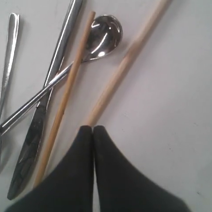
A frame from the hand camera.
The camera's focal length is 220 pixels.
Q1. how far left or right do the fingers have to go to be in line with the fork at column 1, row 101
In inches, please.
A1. 3.3 in to the left.

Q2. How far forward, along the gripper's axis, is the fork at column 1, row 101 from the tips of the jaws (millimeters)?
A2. About 100 mm.

